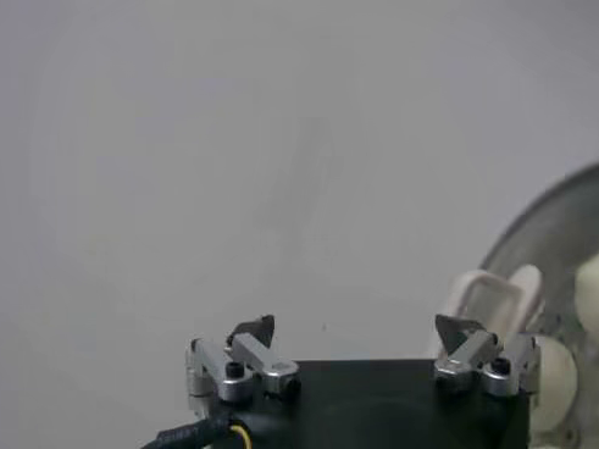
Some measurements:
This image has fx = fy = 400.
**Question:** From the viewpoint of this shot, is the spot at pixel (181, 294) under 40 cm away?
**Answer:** Nope

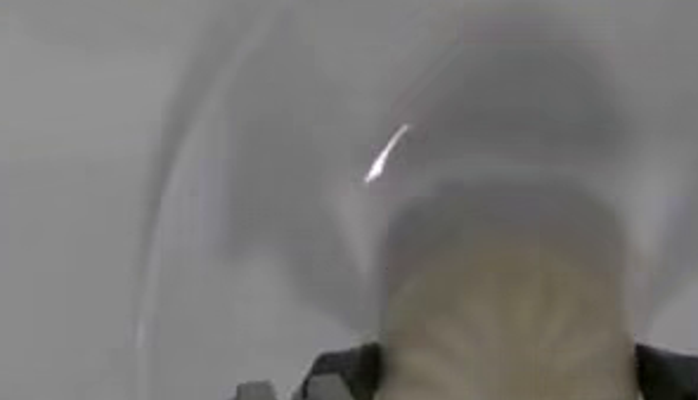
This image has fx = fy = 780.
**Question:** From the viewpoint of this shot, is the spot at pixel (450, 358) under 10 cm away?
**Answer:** Nope

